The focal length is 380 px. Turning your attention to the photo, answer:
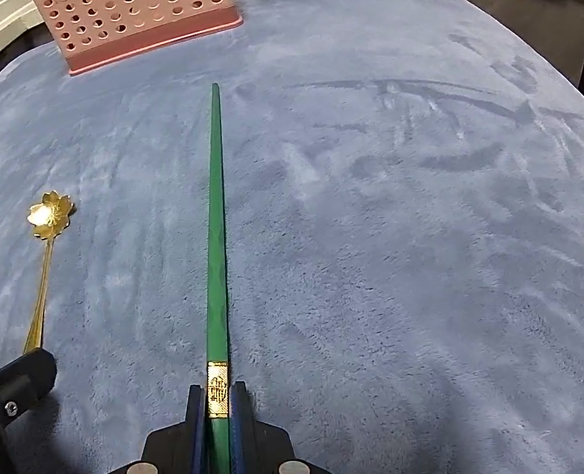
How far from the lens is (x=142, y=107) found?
0.821 ft

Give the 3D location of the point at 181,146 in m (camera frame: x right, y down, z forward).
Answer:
(-0.061, -0.054, 0.211)

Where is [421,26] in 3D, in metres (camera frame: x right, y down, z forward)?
(0.128, -0.198, 0.307)

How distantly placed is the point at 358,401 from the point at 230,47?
0.958ft

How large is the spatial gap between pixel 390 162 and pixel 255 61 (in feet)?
0.488

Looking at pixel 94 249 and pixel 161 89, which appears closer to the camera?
pixel 94 249

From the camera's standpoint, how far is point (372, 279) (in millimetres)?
143

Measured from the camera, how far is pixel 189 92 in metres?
0.253

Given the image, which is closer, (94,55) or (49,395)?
(49,395)

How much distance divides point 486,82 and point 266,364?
247 mm

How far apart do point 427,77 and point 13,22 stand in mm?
791

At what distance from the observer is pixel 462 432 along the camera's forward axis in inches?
4.08

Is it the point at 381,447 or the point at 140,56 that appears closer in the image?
the point at 381,447

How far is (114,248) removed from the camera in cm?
16.7

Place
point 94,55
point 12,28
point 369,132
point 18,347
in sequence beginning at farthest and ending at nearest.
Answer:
point 12,28, point 94,55, point 369,132, point 18,347

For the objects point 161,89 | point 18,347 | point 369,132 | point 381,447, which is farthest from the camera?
point 161,89

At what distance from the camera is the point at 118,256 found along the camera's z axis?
164 mm

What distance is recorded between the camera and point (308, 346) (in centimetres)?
12.8

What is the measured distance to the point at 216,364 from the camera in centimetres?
12.3

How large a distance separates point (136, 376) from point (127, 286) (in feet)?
0.140

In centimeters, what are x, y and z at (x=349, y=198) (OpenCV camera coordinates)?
(2.6, -1.8, 17.1)

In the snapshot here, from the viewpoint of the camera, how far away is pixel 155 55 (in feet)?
1.041

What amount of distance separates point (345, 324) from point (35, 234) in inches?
6.54
